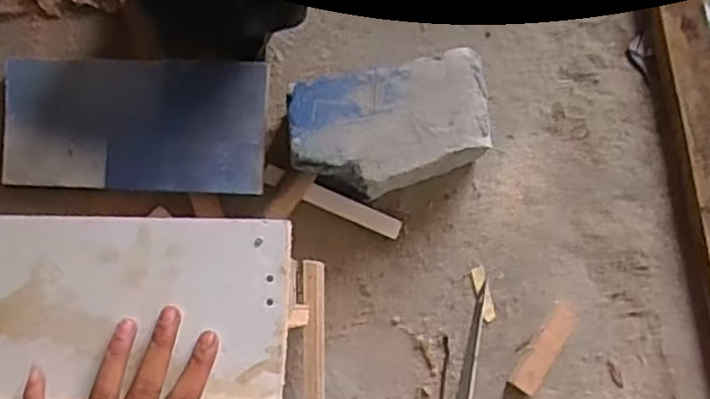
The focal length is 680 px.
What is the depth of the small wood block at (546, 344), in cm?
70.8
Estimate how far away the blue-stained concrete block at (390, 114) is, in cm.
69.8
